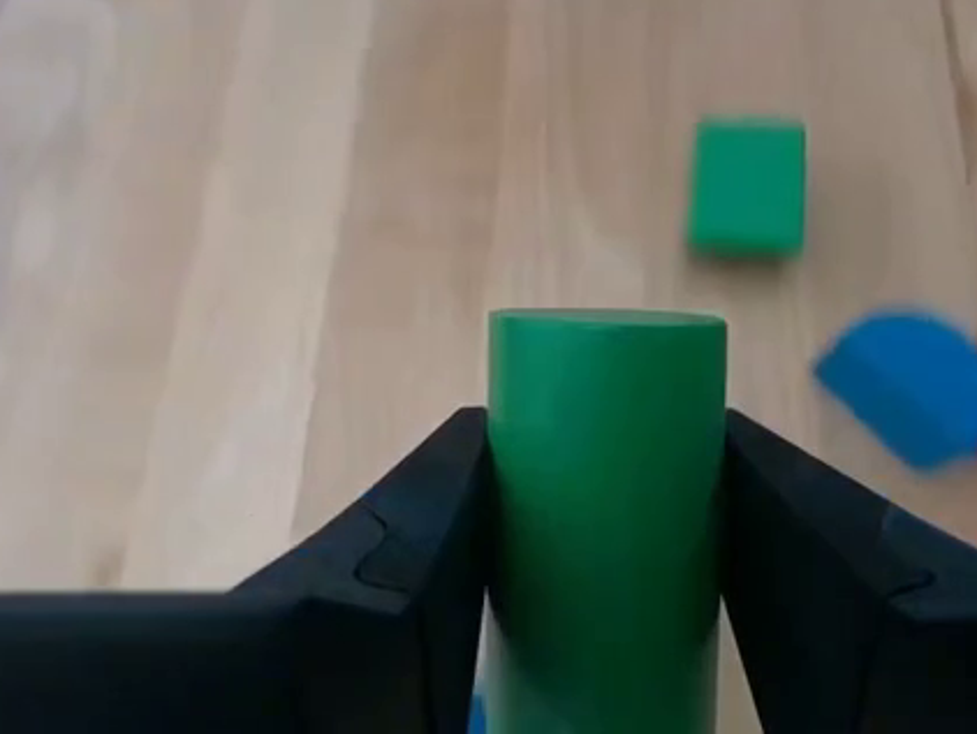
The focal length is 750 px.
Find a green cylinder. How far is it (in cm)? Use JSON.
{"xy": [605, 376], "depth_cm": 8.0}
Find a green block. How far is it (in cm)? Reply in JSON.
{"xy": [748, 151], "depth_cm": 20.4}
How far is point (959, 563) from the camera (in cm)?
6.3
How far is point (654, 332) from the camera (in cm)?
8.0
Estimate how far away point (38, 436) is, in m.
0.22
